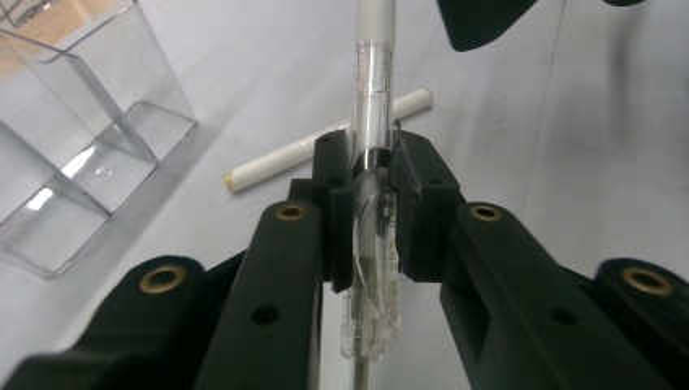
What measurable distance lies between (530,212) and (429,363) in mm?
101

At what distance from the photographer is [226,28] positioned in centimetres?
30.8

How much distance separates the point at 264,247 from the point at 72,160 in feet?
0.515

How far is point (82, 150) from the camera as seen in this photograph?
172mm

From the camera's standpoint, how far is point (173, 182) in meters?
0.217

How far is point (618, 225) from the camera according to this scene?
7.49 inches

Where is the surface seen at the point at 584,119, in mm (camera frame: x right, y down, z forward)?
(160, -51, 234)

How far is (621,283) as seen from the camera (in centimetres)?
6.1

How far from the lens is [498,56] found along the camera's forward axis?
0.275m

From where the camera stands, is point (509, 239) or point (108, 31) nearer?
point (509, 239)

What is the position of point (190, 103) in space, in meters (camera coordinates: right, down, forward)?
(-0.112, -0.067, 0.255)

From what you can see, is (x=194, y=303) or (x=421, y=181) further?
(x=421, y=181)

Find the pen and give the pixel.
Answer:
(371, 122)

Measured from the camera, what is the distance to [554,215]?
0.640 feet

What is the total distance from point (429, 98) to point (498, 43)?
0.101 meters

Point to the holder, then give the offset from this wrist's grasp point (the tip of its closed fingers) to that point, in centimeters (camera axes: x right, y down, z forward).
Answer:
(72, 147), offset (-13.5, -1.8, 6.0)

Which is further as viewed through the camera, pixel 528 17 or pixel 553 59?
pixel 528 17

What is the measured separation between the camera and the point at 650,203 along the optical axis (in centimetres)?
19.6

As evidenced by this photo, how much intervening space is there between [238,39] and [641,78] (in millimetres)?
313
